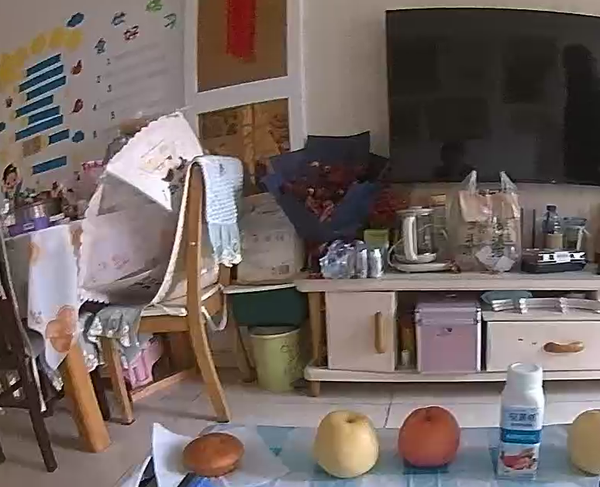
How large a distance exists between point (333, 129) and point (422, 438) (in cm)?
151.0

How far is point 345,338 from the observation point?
1.633m

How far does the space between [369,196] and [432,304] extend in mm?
442

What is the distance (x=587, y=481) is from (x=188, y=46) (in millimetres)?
2128

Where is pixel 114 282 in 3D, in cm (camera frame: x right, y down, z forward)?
(-66.2, 10.9, 160.3)

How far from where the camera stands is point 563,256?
1.485 meters

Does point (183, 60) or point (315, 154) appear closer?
point (315, 154)

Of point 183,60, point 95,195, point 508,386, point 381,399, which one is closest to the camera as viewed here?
point 508,386

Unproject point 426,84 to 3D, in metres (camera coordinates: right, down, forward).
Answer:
(0.439, -0.609, 1.683)

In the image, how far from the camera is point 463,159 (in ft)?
5.526

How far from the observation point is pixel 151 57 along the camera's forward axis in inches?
81.50

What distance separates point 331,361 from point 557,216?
1.020 metres

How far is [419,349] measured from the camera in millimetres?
1520

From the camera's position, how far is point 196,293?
5.073 feet

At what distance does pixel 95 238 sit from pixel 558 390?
1.683 meters

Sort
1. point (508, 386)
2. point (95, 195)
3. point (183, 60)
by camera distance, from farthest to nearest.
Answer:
point (183, 60) > point (95, 195) > point (508, 386)

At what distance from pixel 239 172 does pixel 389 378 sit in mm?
933

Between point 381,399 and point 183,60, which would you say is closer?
point 381,399

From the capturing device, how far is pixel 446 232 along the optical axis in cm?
160.2

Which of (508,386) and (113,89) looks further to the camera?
(113,89)

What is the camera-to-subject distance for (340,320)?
1630 mm

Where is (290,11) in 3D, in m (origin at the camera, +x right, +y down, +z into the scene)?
(-0.089, -0.976, 1.840)

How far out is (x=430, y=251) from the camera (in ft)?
5.255
